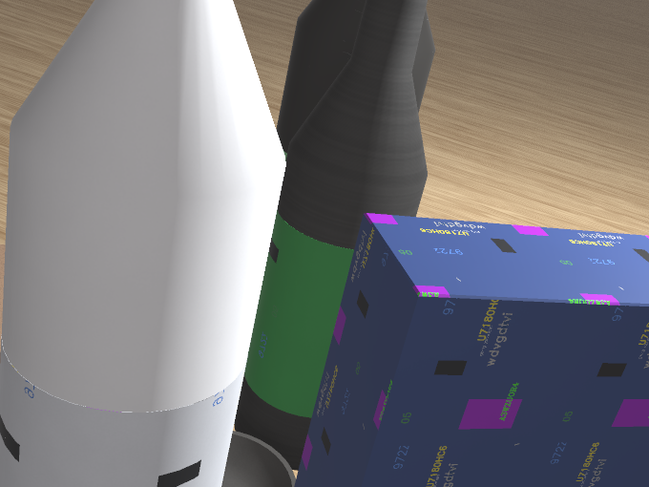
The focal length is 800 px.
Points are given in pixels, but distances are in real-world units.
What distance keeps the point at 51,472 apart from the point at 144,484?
0.103 ft

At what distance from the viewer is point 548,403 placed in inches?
12.35

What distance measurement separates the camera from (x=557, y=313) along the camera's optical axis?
0.957 ft

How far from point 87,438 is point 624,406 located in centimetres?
21.1

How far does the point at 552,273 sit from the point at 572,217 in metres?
0.69

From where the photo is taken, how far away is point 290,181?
1.360ft

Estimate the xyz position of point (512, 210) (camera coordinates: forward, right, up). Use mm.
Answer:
(937, 221, 39)

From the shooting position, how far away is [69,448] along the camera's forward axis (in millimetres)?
263

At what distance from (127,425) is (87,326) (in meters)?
0.04

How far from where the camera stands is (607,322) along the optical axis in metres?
0.30

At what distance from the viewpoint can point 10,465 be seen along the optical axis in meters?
0.28

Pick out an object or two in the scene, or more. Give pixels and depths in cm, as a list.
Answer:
- bottle (330,200): 39.9 cm

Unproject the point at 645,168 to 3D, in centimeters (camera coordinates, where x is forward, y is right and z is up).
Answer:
(122.0, 49.3, 11.5)

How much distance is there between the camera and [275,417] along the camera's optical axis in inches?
18.14

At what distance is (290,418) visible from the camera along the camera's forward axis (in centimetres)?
45.8
